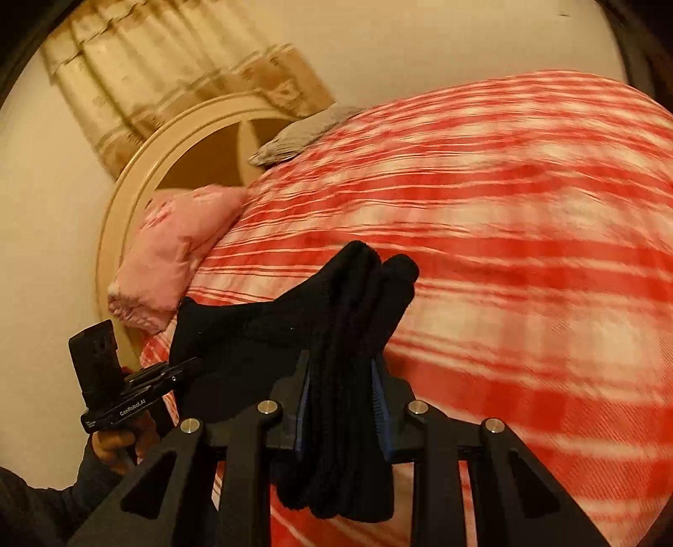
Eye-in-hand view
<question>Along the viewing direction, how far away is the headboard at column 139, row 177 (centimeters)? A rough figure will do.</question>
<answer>Approximately 77 centimeters</answer>
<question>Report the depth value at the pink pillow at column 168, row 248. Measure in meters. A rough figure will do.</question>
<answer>Approximately 0.60 meters</answer>
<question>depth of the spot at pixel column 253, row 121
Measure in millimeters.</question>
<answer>Approximately 1124 millimeters</answer>
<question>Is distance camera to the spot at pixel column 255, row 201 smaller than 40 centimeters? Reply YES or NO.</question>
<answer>NO</answer>
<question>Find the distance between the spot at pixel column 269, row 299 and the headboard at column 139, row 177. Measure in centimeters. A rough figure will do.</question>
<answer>Approximately 96 centimeters</answer>
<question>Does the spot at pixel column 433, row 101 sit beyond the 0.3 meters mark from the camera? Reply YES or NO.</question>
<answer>YES</answer>
